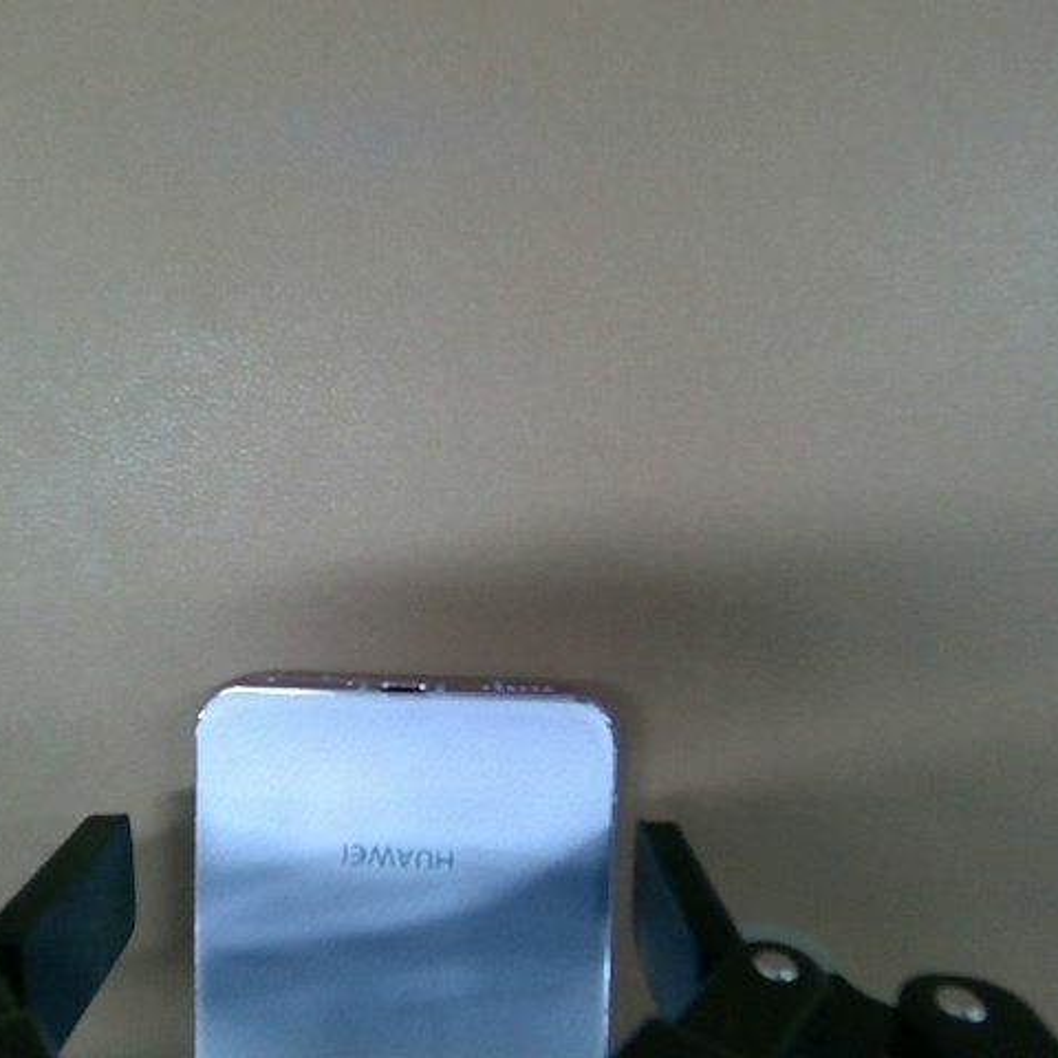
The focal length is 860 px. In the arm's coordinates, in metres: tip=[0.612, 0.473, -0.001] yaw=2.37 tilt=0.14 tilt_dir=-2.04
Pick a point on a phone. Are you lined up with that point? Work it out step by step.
Phone: at (406, 836)
Spot straight below the gripper: (392, 842)
Gap right in the image ≈ 0.004 m
Gap up in the image ≈ 0.005 m
Image right, in the arm's axes = (cos(yaw), sin(yaw)) = (cos(2.37), sin(2.37)) = (-0.717, 0.697)
Image up, in the arm's axes = (-sin(yaw), cos(yaw)) = (-0.697, -0.717)
Move = gap right · image right + gap up · image up = 0.004 · (-0.717, 0.697) + 0.005 · (-0.697, -0.717) = (-0.006, -0.001) m
Goal = tip + move = (0.612, 0.473) + (-0.006, -0.001) = (0.606, 0.472) m
Length of the move = √((-0.006)² + (-0.001)²) = 0.006 m
Lined up (within 0.02 m)? 0.006 < 0.02, so yes
